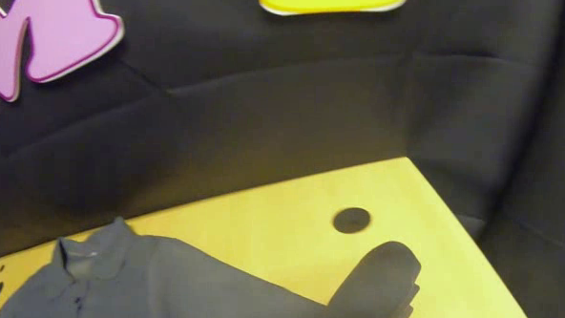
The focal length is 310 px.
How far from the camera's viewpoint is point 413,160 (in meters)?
0.506

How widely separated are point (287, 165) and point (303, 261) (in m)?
0.199

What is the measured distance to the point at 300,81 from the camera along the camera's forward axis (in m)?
0.395

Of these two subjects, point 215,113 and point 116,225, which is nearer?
point 215,113

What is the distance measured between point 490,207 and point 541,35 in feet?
1.247

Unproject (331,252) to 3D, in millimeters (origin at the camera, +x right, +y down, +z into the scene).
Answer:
(57, 125, 344)

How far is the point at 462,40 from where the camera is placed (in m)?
0.361

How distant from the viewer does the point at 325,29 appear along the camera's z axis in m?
0.349

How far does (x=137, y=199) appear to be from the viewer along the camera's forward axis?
1.639ft

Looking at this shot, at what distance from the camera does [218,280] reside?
1.133 feet

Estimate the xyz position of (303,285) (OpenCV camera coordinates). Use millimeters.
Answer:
(20, 153, 306)

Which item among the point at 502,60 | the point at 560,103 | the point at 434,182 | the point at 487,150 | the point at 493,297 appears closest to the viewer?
the point at 493,297

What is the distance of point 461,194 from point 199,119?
470mm

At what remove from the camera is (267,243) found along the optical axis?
388 millimetres

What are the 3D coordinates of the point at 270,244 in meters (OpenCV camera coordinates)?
(-0.018, 0.124, 0.383)

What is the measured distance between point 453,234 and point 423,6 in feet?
1.115

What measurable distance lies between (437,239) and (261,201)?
273mm

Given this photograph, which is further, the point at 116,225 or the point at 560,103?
the point at 116,225

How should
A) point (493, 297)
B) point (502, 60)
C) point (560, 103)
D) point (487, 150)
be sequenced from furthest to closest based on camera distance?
point (487, 150)
point (502, 60)
point (560, 103)
point (493, 297)

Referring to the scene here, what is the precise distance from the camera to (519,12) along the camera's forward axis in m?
0.318

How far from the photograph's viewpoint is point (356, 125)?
0.456 m

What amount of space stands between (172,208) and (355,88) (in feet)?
1.252

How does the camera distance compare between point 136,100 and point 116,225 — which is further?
point 116,225
